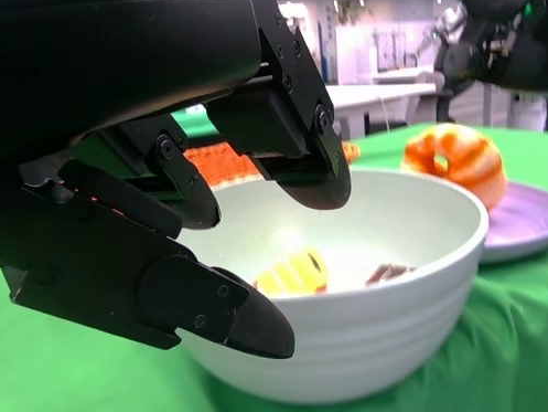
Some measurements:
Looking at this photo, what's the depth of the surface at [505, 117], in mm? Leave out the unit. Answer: 3344
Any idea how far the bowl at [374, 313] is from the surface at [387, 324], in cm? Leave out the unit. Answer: 1.0
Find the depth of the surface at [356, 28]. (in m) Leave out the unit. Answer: 5.487
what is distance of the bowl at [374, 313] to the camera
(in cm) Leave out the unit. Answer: 17.2
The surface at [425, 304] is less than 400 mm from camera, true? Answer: Yes
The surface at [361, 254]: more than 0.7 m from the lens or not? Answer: No
